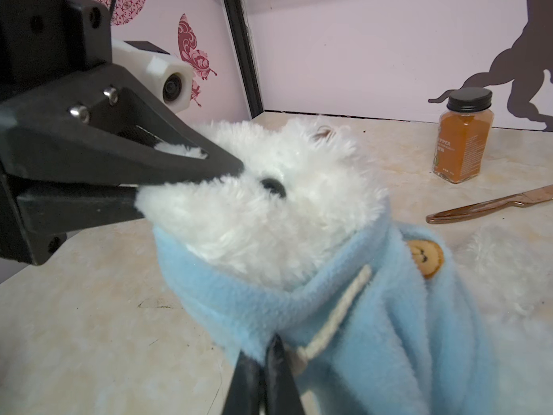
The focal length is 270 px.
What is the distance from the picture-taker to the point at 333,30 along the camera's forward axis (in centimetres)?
57.5

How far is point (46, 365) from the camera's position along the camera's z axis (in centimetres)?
28.4

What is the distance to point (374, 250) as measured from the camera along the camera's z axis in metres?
0.101

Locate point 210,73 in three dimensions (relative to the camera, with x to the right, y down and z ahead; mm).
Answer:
(-174, -329, 676)

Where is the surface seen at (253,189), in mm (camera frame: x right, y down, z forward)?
(-10, -7, 104)

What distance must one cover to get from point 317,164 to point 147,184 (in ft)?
0.219

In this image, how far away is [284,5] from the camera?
2.002ft

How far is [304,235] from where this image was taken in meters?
0.095

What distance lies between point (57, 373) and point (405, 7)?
0.716 meters

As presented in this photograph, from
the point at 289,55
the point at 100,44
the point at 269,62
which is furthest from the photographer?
the point at 269,62

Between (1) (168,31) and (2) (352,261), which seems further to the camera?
(1) (168,31)

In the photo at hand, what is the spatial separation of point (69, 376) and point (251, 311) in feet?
1.029

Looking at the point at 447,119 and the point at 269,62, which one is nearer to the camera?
the point at 447,119

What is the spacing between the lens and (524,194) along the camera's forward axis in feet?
1.093

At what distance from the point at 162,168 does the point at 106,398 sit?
26.3 centimetres

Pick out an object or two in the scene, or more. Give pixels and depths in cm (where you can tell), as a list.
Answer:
- light blue fleece shirt [386,322]
- copper-coloured knife [517,198]: 33.0 cm
- spice jar [464,141]: 33.8 cm

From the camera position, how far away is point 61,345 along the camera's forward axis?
299 millimetres

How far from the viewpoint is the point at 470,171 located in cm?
36.9
